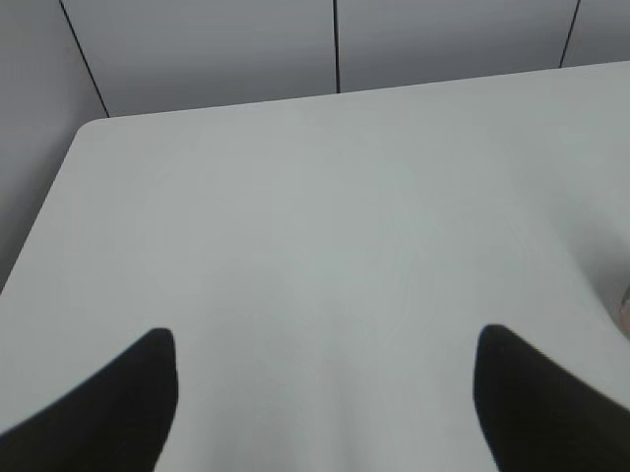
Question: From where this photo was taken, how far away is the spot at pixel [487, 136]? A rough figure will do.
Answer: 0.63 m

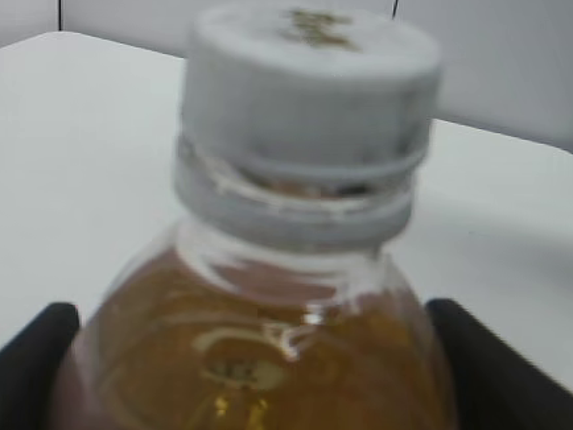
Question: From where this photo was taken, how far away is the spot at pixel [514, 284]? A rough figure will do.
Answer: 0.41 m

